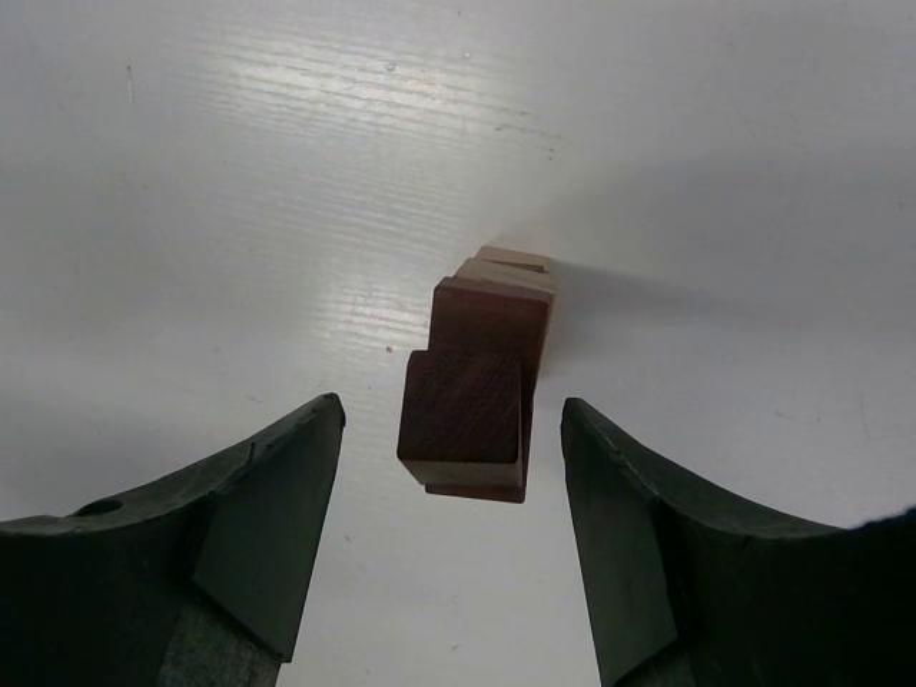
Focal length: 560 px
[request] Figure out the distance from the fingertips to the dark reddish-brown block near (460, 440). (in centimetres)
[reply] 1.4 centimeters
